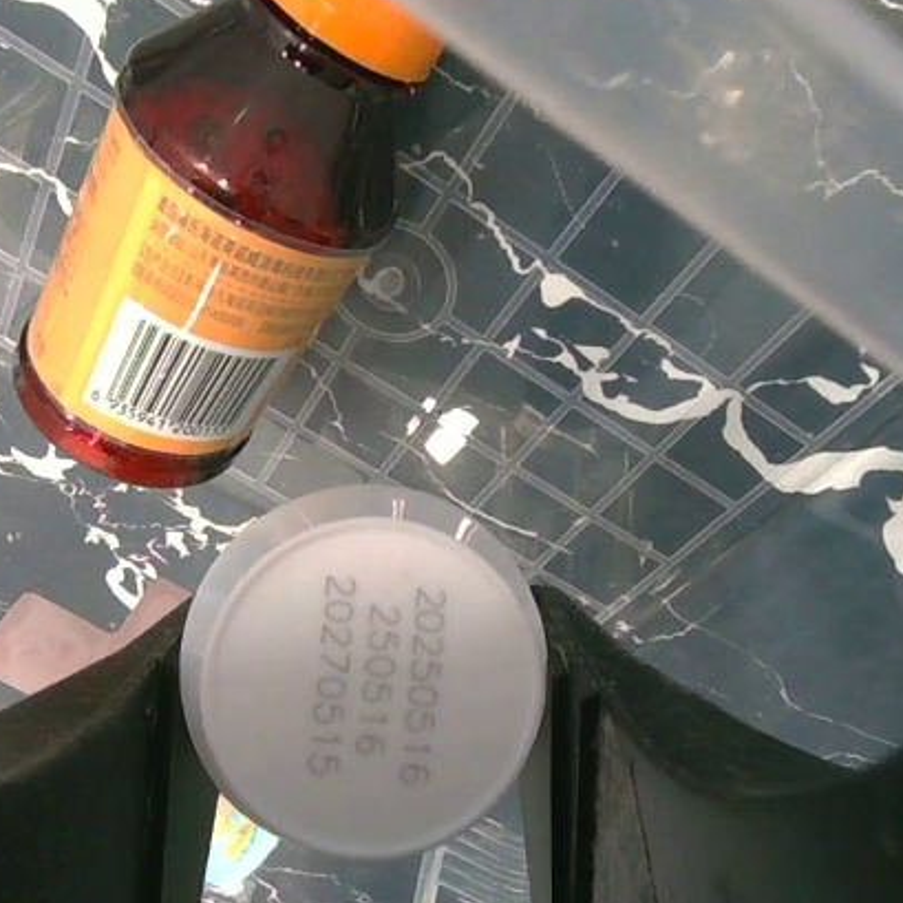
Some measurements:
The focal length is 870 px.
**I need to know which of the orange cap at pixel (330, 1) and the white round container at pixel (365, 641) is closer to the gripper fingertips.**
The white round container

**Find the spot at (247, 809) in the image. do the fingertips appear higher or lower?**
Higher

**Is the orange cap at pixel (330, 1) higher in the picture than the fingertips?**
Yes

